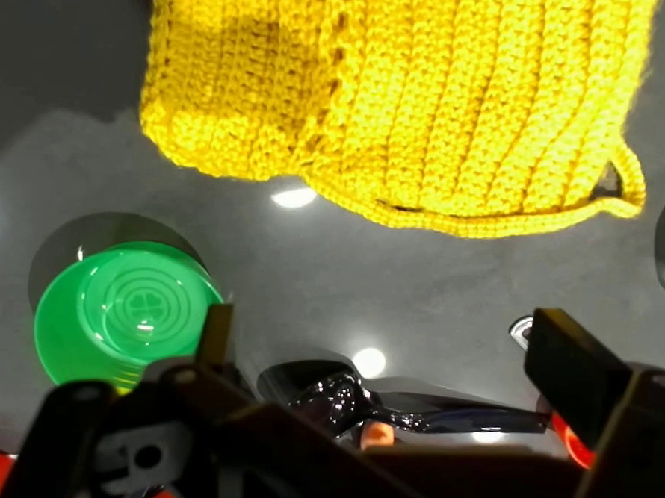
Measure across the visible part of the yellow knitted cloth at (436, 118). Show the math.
Actual size ≈ 28.3 cm
Endpoints: (141, 118), (624, 118)
Apparent size = 624 - 141 = 483 px
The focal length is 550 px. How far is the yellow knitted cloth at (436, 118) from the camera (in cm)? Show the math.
Depth = focal length × actual size / apparent size = 550 × 28.3 / 483 = 32.2 cm
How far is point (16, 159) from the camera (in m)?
0.333
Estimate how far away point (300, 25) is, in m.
0.288
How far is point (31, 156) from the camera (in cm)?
33.3
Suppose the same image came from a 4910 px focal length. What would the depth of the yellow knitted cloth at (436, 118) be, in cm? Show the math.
Depth = focal length × actual size / apparent size = 4910 × 28.3 / 483 = 287.7 cm
